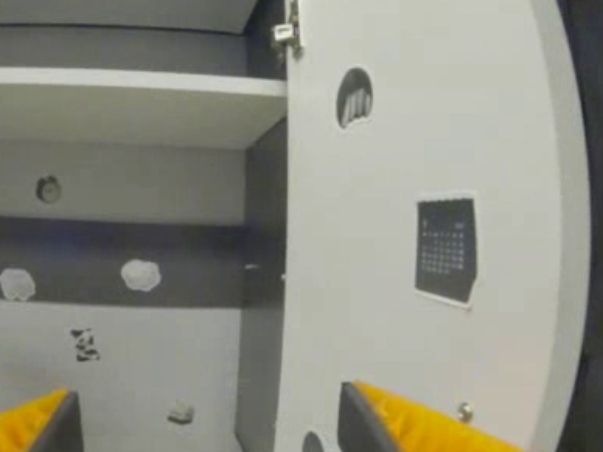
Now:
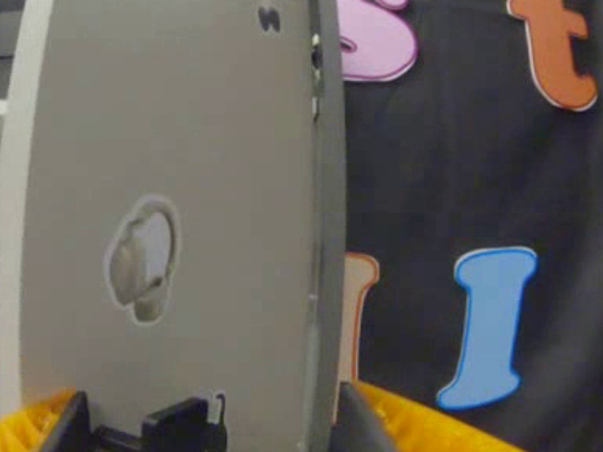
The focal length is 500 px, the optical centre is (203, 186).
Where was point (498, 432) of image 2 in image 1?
hidden
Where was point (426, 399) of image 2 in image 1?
hidden
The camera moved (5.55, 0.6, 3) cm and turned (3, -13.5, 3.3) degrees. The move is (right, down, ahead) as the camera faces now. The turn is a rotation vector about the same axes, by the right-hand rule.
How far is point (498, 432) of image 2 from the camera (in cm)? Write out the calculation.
Match in image 1: hidden, so can't triangulate
Estimated depth ≈ 66.3 cm
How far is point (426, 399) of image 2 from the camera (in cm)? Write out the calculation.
Match in image 1: hidden, so can't triangulate
Estimated depth ≈ 68.7 cm
